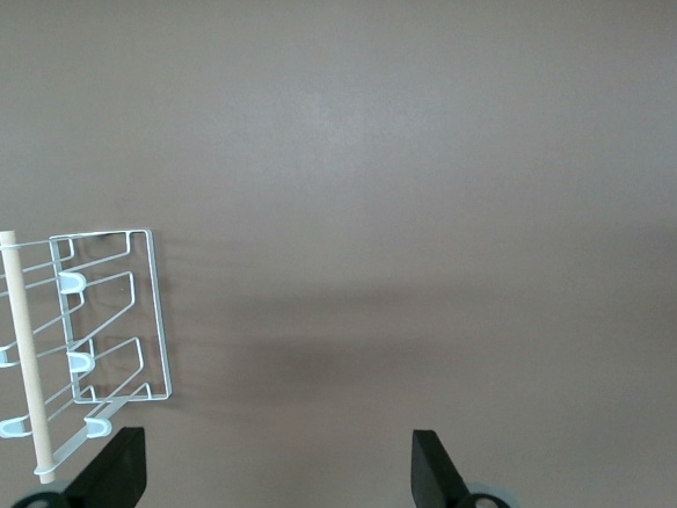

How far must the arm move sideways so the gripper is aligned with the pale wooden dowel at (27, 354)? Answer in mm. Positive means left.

257

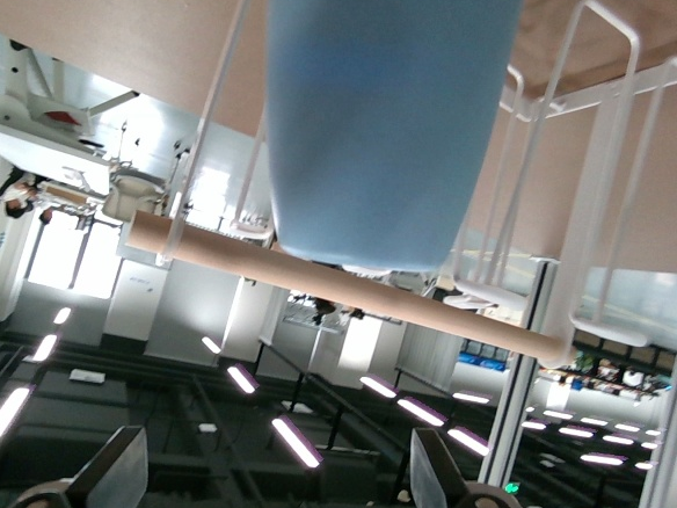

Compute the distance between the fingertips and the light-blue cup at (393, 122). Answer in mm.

120

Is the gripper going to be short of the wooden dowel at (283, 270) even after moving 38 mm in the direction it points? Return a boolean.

False

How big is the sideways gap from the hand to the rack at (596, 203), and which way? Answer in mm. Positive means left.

-176

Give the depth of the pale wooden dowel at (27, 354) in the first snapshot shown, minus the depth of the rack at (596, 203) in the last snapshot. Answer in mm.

164

